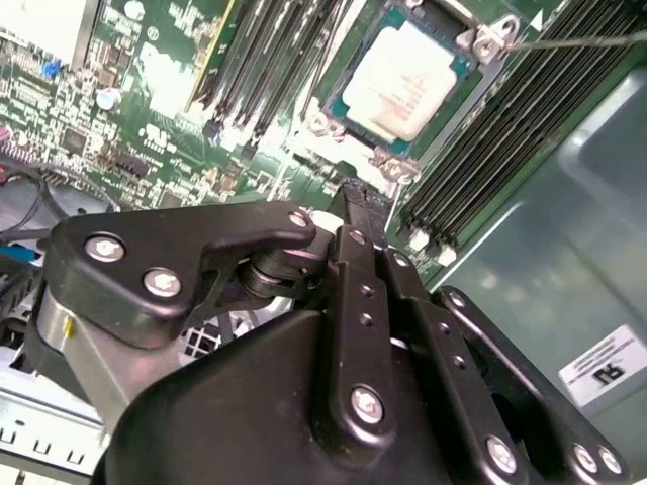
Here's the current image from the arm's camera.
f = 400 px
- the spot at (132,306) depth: 2.5 inches
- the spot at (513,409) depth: 3.9 inches
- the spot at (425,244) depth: 8.8 inches
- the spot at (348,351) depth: 2.8 inches
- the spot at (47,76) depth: 7.7 inches
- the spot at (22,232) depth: 8.8 inches
